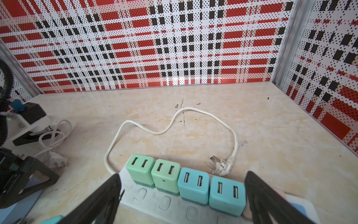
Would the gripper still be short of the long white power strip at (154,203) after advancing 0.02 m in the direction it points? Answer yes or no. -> yes
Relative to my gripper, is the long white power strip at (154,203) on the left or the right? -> left
